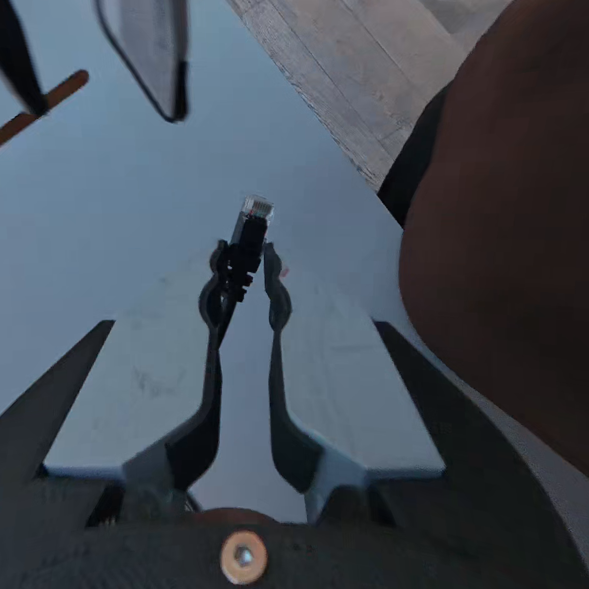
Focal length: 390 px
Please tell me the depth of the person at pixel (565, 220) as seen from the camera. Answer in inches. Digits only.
7.7
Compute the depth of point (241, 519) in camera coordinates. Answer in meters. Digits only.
0.298
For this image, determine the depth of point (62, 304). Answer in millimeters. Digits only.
341
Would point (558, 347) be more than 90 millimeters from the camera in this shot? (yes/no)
Yes.
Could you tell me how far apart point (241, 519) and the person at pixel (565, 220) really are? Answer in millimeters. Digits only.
280
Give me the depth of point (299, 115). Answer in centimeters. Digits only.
34.7
